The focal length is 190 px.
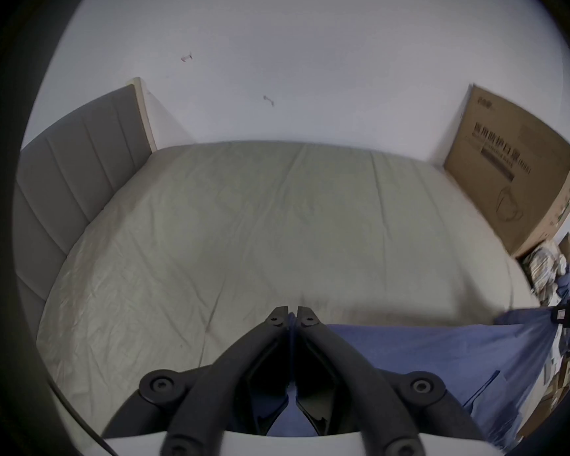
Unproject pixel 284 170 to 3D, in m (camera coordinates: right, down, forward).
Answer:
(-0.002, -0.173, 0.549)

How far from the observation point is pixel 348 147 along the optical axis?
0.713 m

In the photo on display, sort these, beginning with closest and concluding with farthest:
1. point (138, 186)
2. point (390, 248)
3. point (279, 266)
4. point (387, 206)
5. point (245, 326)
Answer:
1. point (245, 326)
2. point (279, 266)
3. point (390, 248)
4. point (387, 206)
5. point (138, 186)

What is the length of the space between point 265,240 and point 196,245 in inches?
5.66

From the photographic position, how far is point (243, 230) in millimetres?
386

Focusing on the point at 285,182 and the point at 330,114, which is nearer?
the point at 285,182

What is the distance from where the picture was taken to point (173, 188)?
19.36 inches

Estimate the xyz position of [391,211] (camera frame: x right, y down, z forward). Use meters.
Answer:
(0.280, -0.044, 0.441)

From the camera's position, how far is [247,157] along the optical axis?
614 millimetres

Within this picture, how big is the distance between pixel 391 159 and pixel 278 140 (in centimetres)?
49.1

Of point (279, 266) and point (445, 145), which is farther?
point (445, 145)

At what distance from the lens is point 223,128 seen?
0.712m

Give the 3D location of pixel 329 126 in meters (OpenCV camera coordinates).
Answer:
(0.183, -0.422, 0.687)

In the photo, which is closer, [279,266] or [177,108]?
[279,266]

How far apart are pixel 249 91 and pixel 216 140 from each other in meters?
0.268

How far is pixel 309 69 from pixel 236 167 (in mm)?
461

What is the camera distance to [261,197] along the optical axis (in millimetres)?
459

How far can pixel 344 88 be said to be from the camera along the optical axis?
0.563 metres

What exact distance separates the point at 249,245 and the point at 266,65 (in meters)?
0.653

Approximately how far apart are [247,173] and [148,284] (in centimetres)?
39.9

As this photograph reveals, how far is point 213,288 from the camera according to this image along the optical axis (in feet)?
0.970

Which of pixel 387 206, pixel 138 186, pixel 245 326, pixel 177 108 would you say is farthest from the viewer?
pixel 177 108

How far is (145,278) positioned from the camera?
0.966 feet
